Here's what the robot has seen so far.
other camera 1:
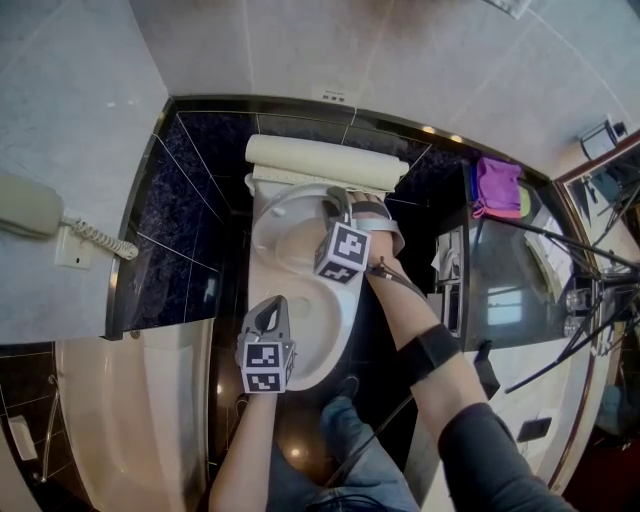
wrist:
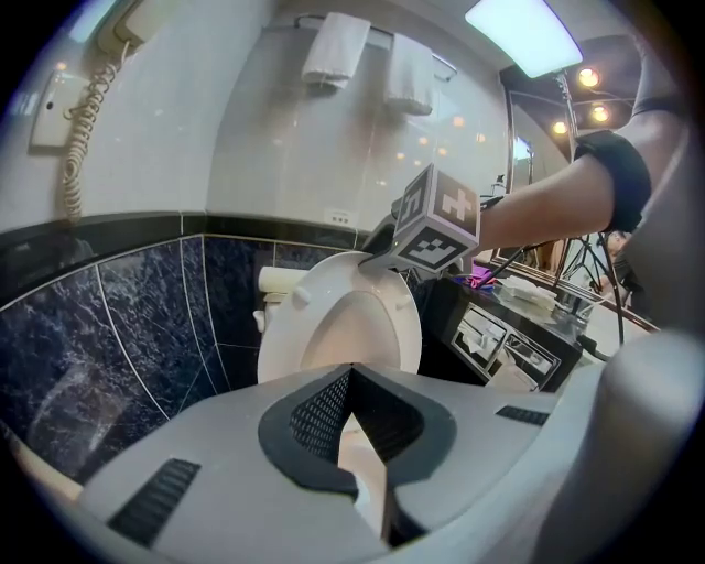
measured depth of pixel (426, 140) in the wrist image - 44 centimeters.
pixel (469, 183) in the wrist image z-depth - 52 centimeters.
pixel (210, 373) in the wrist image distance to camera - 45 centimeters.
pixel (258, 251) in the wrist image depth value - 46 centimeters.
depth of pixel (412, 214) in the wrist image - 14 centimeters.
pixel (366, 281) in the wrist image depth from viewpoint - 30 centimeters.
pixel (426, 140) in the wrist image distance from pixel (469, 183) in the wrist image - 25 centimeters.
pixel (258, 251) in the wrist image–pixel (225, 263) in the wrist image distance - 12 centimeters.
